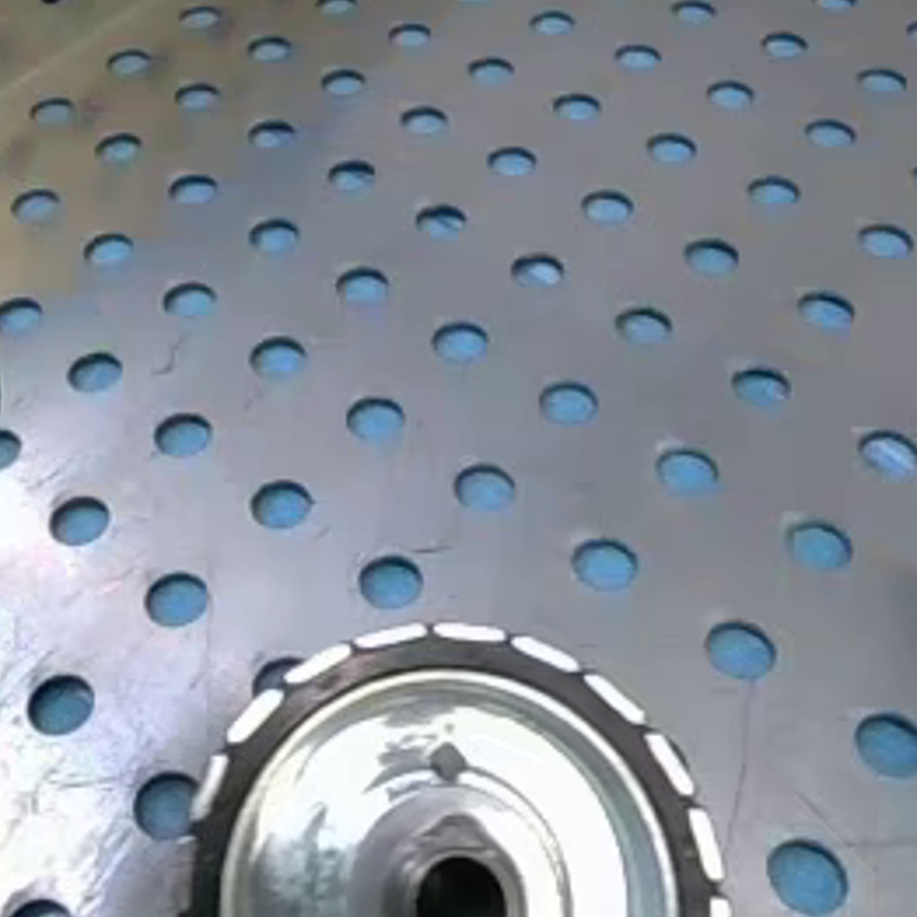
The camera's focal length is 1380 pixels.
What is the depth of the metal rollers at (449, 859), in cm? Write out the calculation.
Real size ≈ 4.3 cm
Edges: (184, 857), (719, 862)
Size in pixels = √((719 - 184)² + (862 - 857)²) = 535 px
Distance = focal length · real size / size in pixels = 1380 · 4.3 / 535 = 11.1 cm
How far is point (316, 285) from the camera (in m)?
0.172
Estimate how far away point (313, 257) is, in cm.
17.6
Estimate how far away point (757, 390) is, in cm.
15.7
